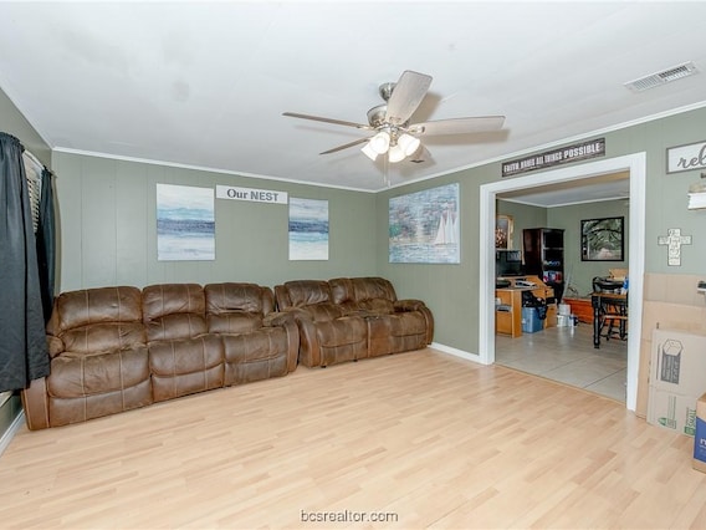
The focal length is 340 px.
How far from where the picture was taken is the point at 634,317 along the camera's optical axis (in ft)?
9.86

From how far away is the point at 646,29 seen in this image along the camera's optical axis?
5.91 ft

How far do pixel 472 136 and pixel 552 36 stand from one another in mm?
1522

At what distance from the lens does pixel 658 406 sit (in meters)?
2.68

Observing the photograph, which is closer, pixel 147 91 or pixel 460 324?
pixel 147 91

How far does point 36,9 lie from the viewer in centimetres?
161

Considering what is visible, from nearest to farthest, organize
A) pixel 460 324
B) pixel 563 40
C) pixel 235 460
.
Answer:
pixel 563 40, pixel 235 460, pixel 460 324

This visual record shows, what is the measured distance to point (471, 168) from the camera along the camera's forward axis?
442 cm

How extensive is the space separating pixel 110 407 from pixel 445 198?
4426mm

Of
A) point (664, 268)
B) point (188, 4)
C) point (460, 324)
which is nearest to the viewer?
point (188, 4)

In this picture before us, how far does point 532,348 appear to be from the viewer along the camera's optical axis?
16.2ft

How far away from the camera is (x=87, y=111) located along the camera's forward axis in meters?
2.72

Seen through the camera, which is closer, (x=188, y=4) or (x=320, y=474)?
(x=188, y=4)

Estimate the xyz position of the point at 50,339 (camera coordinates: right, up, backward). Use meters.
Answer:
(-2.61, -0.64, -2.86)

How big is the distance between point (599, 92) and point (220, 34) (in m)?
2.60

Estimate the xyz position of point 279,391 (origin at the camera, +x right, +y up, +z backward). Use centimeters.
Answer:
(-75, -128, -340)

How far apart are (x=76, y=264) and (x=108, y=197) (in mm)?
834

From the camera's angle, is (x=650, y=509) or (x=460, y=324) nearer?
(x=650, y=509)

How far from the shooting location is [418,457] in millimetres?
2265

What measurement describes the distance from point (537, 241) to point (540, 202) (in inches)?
36.9

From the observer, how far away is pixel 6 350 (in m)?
2.14

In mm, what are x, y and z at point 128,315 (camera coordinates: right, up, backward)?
(-2346, -527, -3485)

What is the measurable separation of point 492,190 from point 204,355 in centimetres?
378
